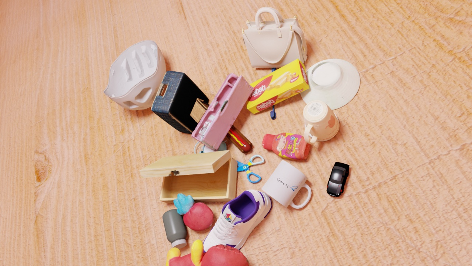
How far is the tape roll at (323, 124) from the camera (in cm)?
96.0
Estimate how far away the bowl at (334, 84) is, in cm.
98.7
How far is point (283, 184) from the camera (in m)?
0.86
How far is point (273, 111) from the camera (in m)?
1.07
